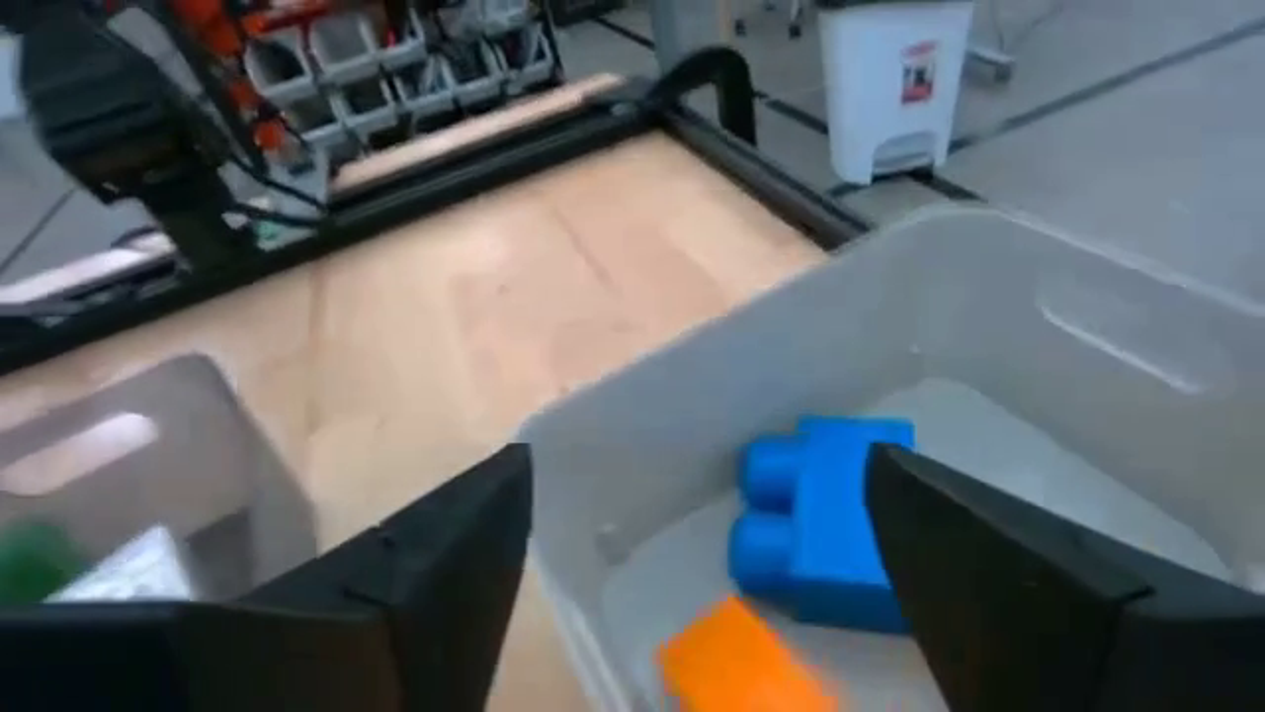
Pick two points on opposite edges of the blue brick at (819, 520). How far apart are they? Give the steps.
True size ≈ 6.9 cm
Edges: (815, 622), (824, 417)
Size in pixels = √((824 - 815)² + (622 - 417)²) = 205 px
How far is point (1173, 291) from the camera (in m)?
0.18
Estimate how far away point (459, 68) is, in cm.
192.8
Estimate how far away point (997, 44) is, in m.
2.52
